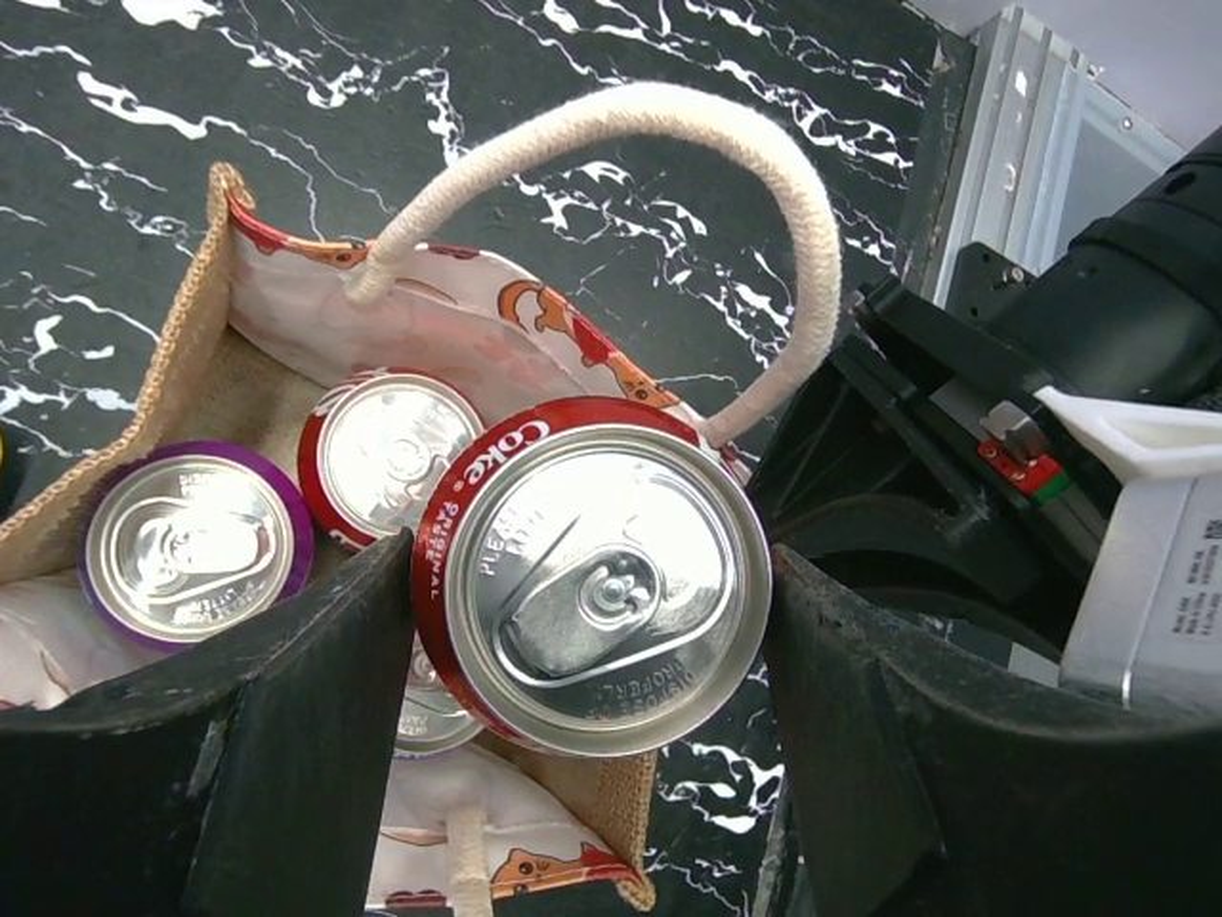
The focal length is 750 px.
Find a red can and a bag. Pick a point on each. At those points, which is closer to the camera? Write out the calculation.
Red can: at (384, 434), depth: about 23.4 cm
Bag: at (277, 316), depth: about 26.8 cm
Depths: 23.4 < 26.8
Closer: red can
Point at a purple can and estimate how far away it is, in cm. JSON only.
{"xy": [201, 533], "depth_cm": 21.6}
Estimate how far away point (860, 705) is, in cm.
8.7
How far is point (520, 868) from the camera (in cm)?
21.6
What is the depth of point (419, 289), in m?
0.234
